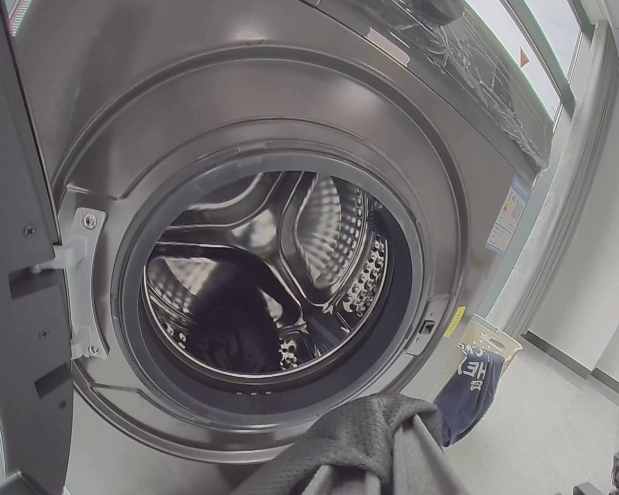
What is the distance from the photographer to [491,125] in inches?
9.33

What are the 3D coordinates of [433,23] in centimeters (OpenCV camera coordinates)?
(9.4, -20.1, 17.6)

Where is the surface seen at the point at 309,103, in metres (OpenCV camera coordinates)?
(-0.004, -0.111, 0.197)

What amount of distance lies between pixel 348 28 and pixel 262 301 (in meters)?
0.497

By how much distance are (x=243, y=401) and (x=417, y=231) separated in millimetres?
296

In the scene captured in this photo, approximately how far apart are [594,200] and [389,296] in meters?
2.020

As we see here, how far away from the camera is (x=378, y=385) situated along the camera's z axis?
34.5 cm

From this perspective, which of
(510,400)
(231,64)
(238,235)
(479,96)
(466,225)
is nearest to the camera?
(231,64)

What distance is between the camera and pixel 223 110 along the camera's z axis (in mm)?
182

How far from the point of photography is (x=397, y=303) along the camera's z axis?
12.59 inches

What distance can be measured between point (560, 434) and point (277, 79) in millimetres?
1547

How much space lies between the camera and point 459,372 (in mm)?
512

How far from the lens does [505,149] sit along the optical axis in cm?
25.7

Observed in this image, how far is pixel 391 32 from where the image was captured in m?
0.177

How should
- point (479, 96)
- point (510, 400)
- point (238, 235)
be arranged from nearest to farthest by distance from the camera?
1. point (479, 96)
2. point (238, 235)
3. point (510, 400)

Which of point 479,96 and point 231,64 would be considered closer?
point 231,64

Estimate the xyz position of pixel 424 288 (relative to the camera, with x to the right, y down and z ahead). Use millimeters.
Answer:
(140, 50, 303)

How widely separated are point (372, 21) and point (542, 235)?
179.4 centimetres

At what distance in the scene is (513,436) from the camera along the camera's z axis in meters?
0.661

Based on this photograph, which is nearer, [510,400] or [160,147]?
[160,147]

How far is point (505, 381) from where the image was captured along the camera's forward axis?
3.466ft

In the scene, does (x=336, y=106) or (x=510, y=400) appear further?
(x=510, y=400)

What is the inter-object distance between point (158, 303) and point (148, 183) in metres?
0.367
